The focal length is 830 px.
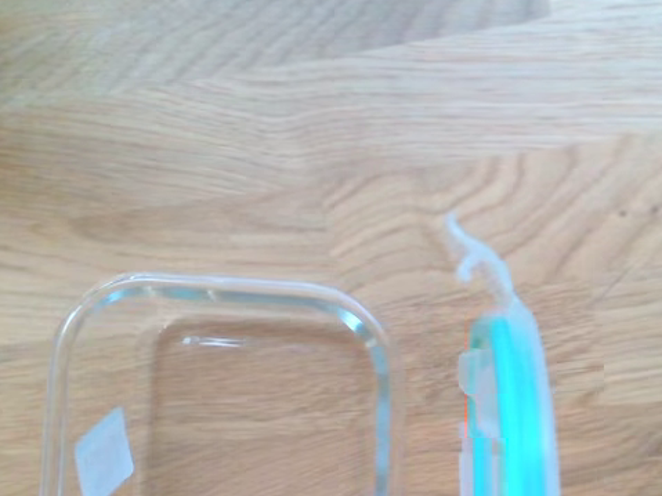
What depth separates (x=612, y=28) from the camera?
32.0cm

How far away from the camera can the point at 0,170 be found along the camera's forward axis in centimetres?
36.9

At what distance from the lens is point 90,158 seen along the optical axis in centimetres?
36.1

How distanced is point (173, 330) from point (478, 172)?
14.3 cm

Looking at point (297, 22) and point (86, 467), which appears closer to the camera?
point (86, 467)

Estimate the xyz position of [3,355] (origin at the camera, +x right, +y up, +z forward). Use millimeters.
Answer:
(-143, -47, 367)

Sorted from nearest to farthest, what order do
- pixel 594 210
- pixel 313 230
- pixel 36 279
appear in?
1. pixel 594 210
2. pixel 313 230
3. pixel 36 279

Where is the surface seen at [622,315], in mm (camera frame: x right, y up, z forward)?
(111, -26, 317)

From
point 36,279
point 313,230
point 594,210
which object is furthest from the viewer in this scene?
point 36,279

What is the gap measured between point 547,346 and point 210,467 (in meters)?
0.147

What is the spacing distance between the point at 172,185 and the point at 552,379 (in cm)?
17.5

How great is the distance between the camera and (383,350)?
0.334 metres

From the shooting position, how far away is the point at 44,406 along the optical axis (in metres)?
0.363

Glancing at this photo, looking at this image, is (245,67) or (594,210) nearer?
(594,210)

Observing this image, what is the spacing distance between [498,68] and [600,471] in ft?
0.529

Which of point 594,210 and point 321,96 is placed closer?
point 594,210

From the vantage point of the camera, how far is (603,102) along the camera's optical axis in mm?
320

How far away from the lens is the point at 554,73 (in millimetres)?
324

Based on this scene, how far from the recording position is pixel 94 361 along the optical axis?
0.358m

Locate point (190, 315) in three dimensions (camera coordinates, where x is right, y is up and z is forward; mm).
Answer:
(-59, -29, 350)

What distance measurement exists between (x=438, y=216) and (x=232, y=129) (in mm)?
94

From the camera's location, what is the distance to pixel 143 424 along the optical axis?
0.353 meters

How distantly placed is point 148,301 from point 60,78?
0.106m
